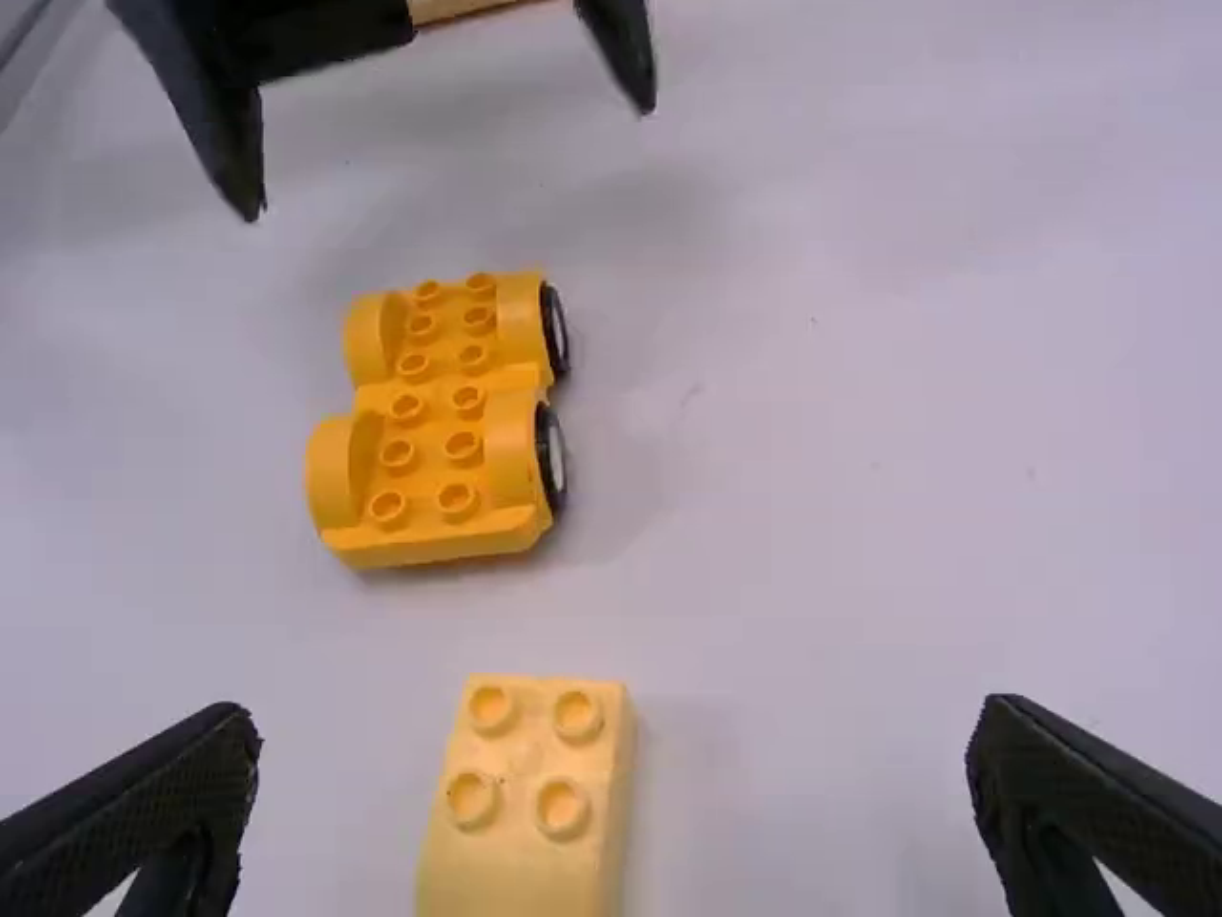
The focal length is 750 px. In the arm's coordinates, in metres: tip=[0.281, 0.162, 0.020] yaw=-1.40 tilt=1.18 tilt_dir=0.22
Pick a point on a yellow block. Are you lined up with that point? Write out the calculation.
Yellow block: at (558, 755)
Going straight down, the gripper lands at: (664, 867)
Gap right in the image ~ -0.017 m
Gap up in the image ~ 0.014 m
Image right, in the arm's axes = (cos(yaw), sin(yaw)) = (cos(-1.40), sin(-1.40)) = (0.170, -0.985)
Image up, in the arm's axes = (-sin(yaw), cos(yaw)) = (0.985, 0.170)
Move = gap right * image right + gap up * image up = -0.017 * (0.170, -0.985) + 0.014 * (0.985, 0.170) = (0.011, 0.019) m
New position = tip + move = (0.281, 0.162) + (0.011, 0.019) = (0.292, 0.181) m
Length of the move = sqrt(0.011**2 + 0.019**2) = 0.022 m
Lined up (within 0.02 m)? 0.022 >= 0.02, so no
